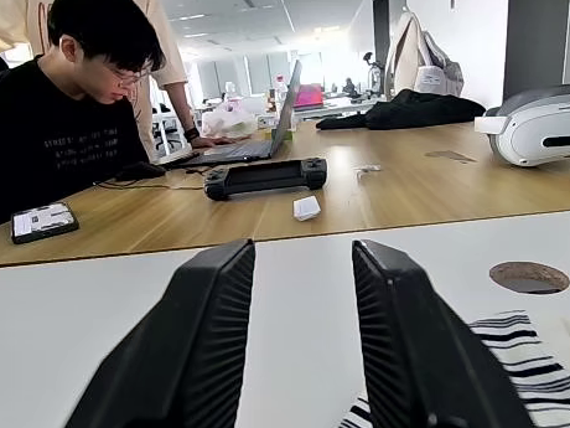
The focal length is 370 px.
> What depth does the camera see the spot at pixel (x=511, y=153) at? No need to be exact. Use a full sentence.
The spot at pixel (x=511, y=153) sits 20 inches from the camera.
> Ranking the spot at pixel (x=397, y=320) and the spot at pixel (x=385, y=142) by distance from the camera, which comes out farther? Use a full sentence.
Between the spot at pixel (x=397, y=320) and the spot at pixel (x=385, y=142), the one lying at greater depth is the spot at pixel (x=385, y=142).
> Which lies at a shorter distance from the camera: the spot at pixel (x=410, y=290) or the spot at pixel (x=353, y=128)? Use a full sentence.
Of the spot at pixel (x=410, y=290) and the spot at pixel (x=353, y=128), the camera is closer to the spot at pixel (x=410, y=290).
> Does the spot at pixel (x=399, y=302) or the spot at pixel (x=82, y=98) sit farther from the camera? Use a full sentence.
Of the two, the spot at pixel (x=399, y=302) and the spot at pixel (x=82, y=98), the farther is the spot at pixel (x=82, y=98).
